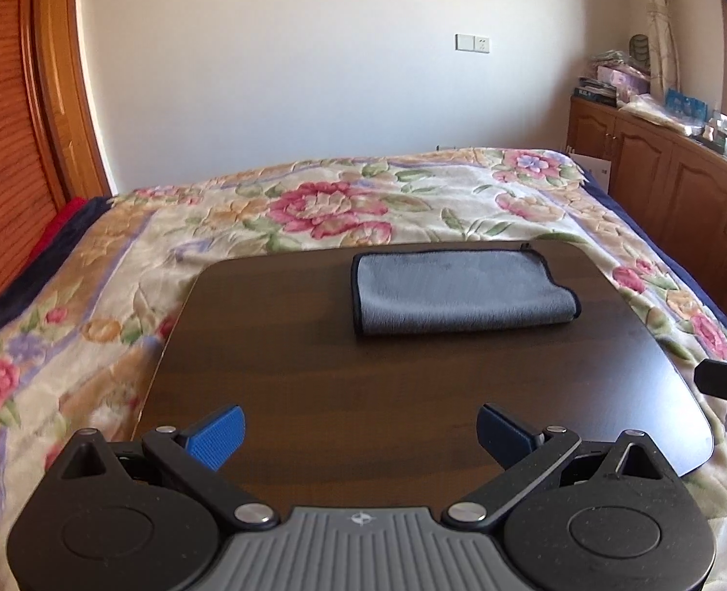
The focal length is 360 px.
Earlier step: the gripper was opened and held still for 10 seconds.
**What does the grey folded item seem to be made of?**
Fabric with dark edging

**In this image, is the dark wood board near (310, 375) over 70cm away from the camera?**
No

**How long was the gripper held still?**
The gripper was held still for 10 seconds.

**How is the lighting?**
The room is lit by soft daylight, with a bright reflection on the right of the dark, glossy surface.

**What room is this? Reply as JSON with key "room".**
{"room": "bedroom"}

